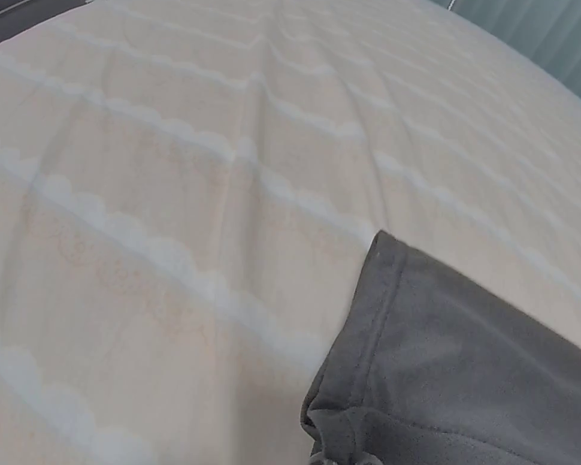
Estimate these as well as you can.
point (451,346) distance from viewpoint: 135 mm
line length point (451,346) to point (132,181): 186 mm
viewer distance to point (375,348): 127 mm
